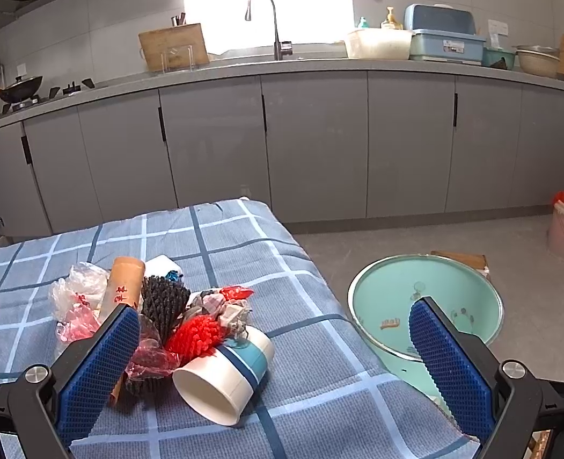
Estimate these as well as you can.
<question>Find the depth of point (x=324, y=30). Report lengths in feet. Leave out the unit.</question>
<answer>5.1</answer>
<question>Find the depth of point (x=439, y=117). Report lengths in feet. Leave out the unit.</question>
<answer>4.1</answer>
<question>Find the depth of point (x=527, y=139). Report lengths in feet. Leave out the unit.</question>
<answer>4.2</answer>
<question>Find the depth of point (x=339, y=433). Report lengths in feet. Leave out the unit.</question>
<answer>0.8</answer>
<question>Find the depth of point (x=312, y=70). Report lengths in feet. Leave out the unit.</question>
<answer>3.9</answer>
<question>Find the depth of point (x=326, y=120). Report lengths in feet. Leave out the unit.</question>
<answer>4.2</answer>
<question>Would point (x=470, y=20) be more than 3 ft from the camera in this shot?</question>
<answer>yep</answer>
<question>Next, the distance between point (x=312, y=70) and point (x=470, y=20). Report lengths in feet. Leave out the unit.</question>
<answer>3.4</answer>
